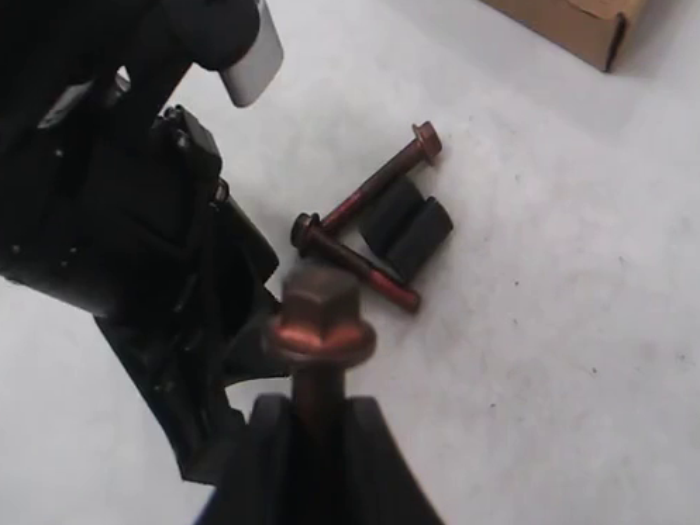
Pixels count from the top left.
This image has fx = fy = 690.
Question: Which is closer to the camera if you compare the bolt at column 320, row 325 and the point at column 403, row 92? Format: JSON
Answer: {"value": "bolt at column 320, row 325"}

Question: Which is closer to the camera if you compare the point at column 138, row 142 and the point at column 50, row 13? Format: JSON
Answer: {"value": "point at column 50, row 13"}

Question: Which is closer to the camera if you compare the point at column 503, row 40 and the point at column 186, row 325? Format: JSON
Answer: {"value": "point at column 186, row 325"}

